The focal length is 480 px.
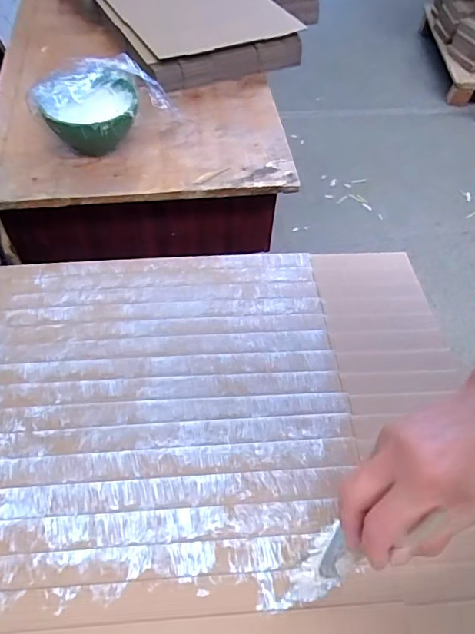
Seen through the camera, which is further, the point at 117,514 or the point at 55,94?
the point at 55,94

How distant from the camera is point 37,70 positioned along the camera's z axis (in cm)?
86.2

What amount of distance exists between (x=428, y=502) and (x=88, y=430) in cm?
30.3

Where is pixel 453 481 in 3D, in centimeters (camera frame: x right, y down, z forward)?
(12.4, 9.4, 27.6)

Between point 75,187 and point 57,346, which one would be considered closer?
point 57,346

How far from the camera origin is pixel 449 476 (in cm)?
27.5

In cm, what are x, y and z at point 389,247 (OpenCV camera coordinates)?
(53.9, -24.9, 169.0)

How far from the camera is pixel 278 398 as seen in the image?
0.481 metres

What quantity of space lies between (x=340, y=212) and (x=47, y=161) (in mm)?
1274

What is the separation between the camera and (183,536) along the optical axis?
394 millimetres

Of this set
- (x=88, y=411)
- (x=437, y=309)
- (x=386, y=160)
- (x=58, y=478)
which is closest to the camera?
(x=58, y=478)

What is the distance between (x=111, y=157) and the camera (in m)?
0.695

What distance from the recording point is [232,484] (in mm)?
423

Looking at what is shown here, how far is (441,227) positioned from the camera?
1725 mm

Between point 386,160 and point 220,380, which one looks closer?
point 220,380

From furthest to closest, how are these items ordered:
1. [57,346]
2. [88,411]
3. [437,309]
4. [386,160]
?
[386,160] → [437,309] → [57,346] → [88,411]

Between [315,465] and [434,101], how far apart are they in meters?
2.292

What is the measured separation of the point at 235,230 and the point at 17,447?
1.647ft

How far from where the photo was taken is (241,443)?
17.64 inches

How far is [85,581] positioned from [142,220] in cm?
51.9

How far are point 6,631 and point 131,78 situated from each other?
676 millimetres

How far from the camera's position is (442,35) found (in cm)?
239.4

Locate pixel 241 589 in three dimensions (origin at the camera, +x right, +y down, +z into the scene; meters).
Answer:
(0.003, 0.209, 0.373)
